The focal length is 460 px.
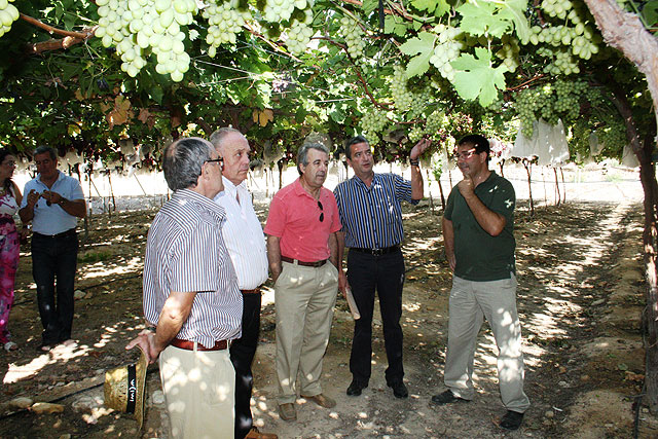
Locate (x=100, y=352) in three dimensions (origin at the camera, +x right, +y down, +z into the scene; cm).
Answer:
(-236, 137, 473)

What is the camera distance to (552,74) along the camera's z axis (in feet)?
11.1

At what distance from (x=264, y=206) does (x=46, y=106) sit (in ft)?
48.5

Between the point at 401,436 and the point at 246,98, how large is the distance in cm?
350

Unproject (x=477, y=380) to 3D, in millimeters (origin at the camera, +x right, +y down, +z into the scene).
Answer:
(1334, 1450, 4113)

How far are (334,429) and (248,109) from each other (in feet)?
12.4

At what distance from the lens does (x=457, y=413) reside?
139 inches

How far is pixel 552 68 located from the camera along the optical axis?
317 cm

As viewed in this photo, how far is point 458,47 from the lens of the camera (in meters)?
1.69

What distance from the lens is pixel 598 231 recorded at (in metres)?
13.9

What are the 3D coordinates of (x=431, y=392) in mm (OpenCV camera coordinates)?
(872, 1472, 3904)

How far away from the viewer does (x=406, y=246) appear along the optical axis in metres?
11.2

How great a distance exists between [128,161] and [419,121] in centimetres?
1374

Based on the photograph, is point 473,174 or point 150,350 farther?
point 473,174

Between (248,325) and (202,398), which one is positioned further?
(248,325)

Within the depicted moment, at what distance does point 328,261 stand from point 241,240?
991mm

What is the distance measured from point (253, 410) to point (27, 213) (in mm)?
2964

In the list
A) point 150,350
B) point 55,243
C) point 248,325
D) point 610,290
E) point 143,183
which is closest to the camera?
point 150,350

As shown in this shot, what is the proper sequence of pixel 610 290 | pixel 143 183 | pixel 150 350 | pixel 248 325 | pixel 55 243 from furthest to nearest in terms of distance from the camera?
1. pixel 143 183
2. pixel 610 290
3. pixel 55 243
4. pixel 248 325
5. pixel 150 350

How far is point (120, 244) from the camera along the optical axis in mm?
11469

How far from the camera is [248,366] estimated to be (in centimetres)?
292

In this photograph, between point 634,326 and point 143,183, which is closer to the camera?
point 634,326

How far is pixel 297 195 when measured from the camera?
3.40 metres
